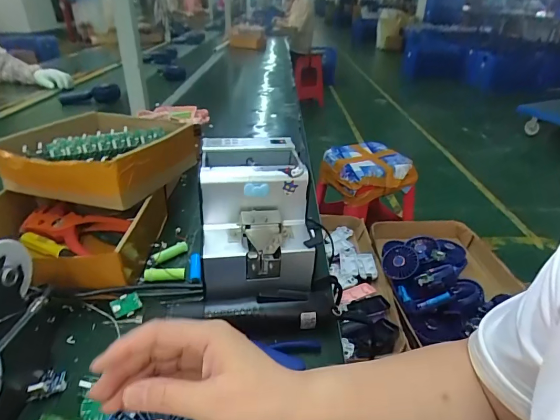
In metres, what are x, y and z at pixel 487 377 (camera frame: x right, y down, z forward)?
(0.177, 0.143, 0.317)

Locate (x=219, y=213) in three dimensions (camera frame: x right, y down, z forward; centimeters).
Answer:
(-6.9, 0.4, 42.2)

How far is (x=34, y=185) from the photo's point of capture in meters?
0.480

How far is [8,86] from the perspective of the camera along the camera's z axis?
1.323 metres

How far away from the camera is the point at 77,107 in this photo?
1172 millimetres

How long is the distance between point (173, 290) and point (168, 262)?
59 mm

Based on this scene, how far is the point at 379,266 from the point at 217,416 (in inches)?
29.81

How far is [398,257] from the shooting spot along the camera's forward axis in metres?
0.876

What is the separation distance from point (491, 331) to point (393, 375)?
3.90 inches

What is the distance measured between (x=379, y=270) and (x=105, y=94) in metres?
0.964

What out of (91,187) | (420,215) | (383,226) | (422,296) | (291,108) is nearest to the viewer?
(91,187)

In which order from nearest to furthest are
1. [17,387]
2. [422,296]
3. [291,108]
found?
[17,387] < [422,296] < [291,108]

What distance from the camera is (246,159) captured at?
48.9 cm

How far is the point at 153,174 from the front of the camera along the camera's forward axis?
1.728ft

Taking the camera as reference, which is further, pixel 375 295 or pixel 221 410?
pixel 375 295

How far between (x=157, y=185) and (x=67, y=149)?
0.124 metres

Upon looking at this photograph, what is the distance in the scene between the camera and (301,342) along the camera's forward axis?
0.390 meters

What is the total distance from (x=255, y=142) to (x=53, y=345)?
318mm

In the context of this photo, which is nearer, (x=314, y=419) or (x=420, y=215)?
(x=314, y=419)

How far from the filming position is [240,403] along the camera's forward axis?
0.791 feet

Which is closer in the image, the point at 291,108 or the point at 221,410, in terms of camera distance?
the point at 221,410

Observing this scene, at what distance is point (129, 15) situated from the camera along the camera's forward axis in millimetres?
775

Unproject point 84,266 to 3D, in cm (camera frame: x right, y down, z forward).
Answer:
(-21.4, 6.3, 40.8)
